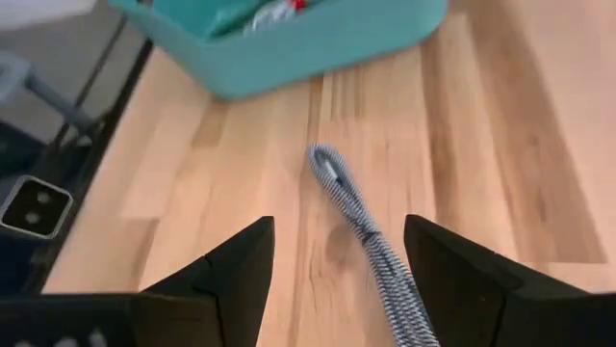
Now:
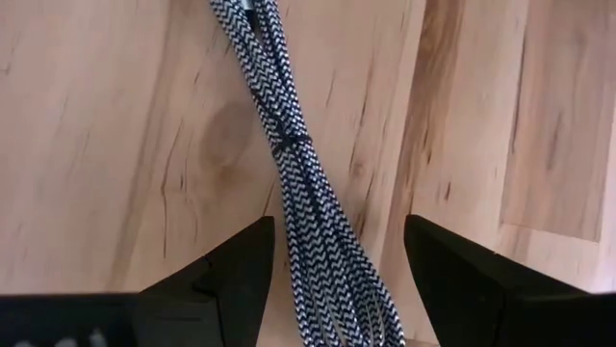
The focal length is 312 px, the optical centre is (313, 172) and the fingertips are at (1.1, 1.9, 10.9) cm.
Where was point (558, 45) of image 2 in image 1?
[521, 150]
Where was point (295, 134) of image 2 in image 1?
[372, 231]
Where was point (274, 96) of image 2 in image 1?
[357, 215]
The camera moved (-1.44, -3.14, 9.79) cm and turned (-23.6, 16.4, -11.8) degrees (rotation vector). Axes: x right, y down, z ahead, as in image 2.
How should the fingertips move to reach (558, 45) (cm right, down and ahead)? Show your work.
In image 1: (521, 150)
Lens distortion: small
Without the rotation = (521, 150) rotated by (23.6, -16.4, 11.8) degrees = (434, 57)
Shift in x = 434 - 558 = -124 px
Pixels from centre = 434 - 313 = 121 px
Depth = (focal length * move right - pixels from centre * move ahead) / shift = (312 * (-1.44) - 121 * 9.79) / (-124) = (-449.28 - 1184.59) / (-124) = -1633.87 / (-124) = 13.2 cm
Right of the camera = (x - centre x) * depth / focal length = (558 - 313) * 13.2 / 312 = 10.4 cm
Down from the camera = (y - centre y) * depth / focal length = (45 - 172) * 13.2 / 312 = -5.4 cm
From the fingertips = (right, down, depth) - fingertips = (10.4, -5.4, 13.2) - (1.1, 1.9, 10.9) = (9.3, -7.3, 2.3) cm
Is that point where the fingertips would close? no
